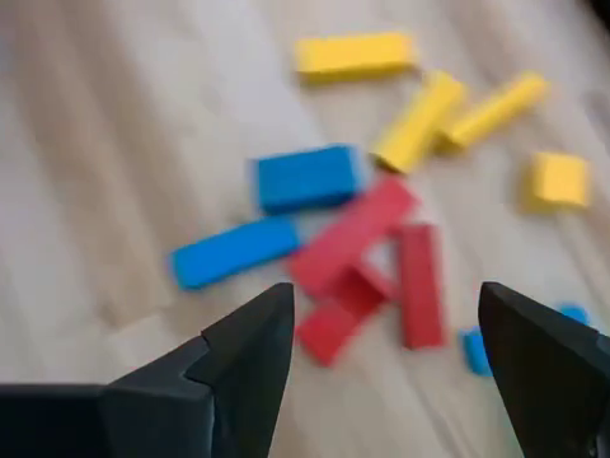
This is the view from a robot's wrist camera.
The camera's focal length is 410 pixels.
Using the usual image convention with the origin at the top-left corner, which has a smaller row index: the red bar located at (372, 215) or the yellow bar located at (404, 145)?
The yellow bar
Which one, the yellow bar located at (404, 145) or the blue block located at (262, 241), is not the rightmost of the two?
The blue block
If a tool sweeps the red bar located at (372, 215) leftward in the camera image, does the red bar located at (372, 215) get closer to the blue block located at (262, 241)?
Yes
